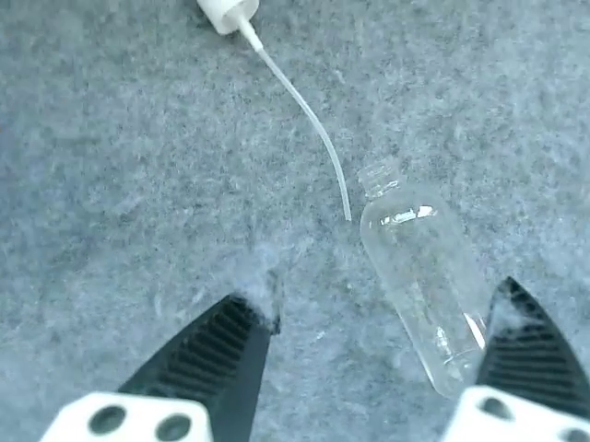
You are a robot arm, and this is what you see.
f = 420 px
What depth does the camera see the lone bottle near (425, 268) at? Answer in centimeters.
21.3 centimetres.

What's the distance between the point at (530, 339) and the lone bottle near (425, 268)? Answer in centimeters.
12.1 centimetres.

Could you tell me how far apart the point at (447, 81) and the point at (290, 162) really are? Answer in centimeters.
8.9 centimetres.

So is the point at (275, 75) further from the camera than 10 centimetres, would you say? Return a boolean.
True

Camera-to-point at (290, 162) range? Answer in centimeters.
20.2 centimetres.

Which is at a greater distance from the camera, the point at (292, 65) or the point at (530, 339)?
The point at (292, 65).

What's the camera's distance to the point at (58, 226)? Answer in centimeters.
19.1 centimetres.

